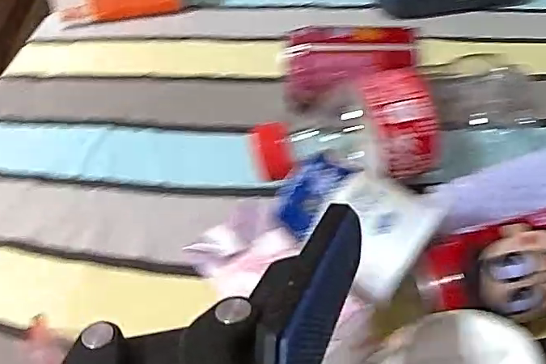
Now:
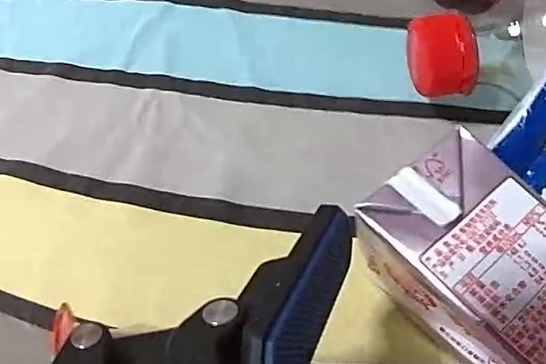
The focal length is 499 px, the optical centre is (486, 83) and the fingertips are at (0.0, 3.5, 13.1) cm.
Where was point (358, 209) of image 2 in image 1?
[193, 257]
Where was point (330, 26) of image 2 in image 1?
[219, 136]
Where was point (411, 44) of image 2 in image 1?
[253, 147]
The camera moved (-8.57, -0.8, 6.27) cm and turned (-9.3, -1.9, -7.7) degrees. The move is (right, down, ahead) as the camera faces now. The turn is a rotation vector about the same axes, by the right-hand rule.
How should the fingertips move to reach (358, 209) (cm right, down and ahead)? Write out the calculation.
Match in image 1: (193, 257)
Lens distortion: too large to triangulate
Estimated depth ~ 11.1 cm
Right of the camera ~ -3.0 cm
Down from the camera ~ 2.9 cm
Offset = (right, down, depth) - fingertips = (-3.0, 2.9, 11.1) - (0.0, 3.5, 13.1) = (-3.0, -0.6, -2.0) cm
Between the fingers? maybe
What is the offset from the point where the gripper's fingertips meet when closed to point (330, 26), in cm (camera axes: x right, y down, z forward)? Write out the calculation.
Match in image 1: (219, 136)
Lens distortion: too large to triangulate
Estimated depth ~ 21.6 cm
Right of the camera ~ -7.0 cm
Down from the camera ~ -2.6 cm
Offset = (right, down, depth) - fingertips = (-7.0, -2.6, 21.6) - (0.0, 3.5, 13.1) = (-7.0, -6.1, 8.5) cm
Between the fingers? no
